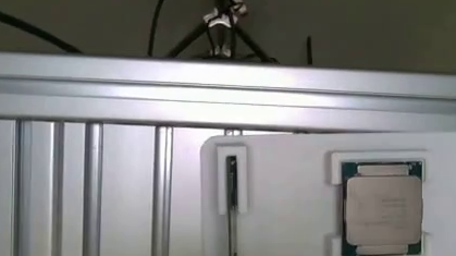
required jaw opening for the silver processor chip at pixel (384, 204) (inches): 1.6
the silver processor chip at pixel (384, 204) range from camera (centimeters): 23.1
